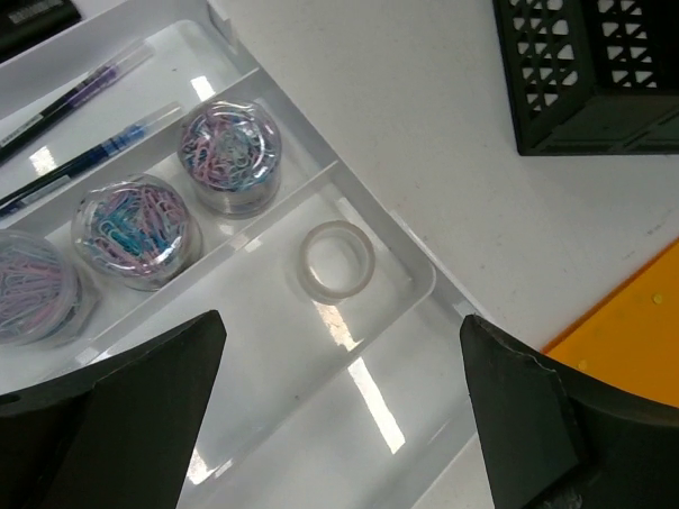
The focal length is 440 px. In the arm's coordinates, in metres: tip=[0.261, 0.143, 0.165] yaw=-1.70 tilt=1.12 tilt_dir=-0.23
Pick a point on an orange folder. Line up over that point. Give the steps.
Orange folder: at (648, 342)
Going straight down, the gripper lands at: (306, 348)
Offset right in the image ≈ 0.257 m
Offset up in the image ≈ 0.008 m
Image right, in the arm's axes = (cos(yaw), sin(yaw)) = (cos(-1.70), sin(-1.70)) = (-0.129, -0.992)
Image up, in the arm's axes = (-sin(yaw), cos(yaw)) = (0.992, -0.129)
Move = offset right × image right + offset up × image up = 0.257 × (-0.129, -0.992) + 0.008 × (0.992, -0.129) = (-0.025, -0.256) m
New position = tip + move = (0.261, 0.143) + (-0.025, -0.256) = (0.236, -0.113) m
Length of the move = √((-0.025)² + (-0.256)²) = 0.257 m
Lined up already (within 0.02 m)? 0.257 ≥ 0.02, so no
